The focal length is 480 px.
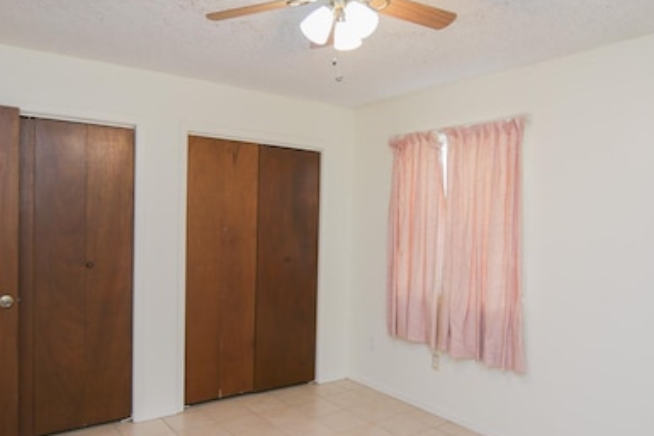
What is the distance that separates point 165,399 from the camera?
11.1ft

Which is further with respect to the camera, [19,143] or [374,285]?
[374,285]

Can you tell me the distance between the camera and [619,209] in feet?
8.53

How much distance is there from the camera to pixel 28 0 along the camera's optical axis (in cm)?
225

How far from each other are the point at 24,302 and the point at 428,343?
2740mm

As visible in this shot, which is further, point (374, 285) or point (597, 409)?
point (374, 285)

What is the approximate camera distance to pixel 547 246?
2.90 m

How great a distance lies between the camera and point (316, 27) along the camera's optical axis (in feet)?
5.93

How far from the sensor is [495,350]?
10.1 feet

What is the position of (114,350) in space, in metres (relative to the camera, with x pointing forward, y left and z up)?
(3.23, 1.45, -0.91)

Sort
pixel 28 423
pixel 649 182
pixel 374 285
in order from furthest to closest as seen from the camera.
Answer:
pixel 374 285 > pixel 28 423 > pixel 649 182

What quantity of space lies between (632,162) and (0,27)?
3.43 metres

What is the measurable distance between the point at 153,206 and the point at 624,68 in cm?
298

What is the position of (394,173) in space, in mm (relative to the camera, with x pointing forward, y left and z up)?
(3888, -547, 351)

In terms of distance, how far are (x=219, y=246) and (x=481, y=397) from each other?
2.17 metres

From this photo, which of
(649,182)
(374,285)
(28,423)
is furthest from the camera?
(374,285)

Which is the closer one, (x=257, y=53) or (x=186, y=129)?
(x=257, y=53)

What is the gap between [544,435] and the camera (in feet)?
9.41

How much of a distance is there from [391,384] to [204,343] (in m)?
1.56

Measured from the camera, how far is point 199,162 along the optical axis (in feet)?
11.7

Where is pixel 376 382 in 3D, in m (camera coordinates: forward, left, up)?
(4.07, -0.42, -1.42)

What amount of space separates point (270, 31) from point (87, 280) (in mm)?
1991

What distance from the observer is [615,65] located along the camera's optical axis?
2.63 meters
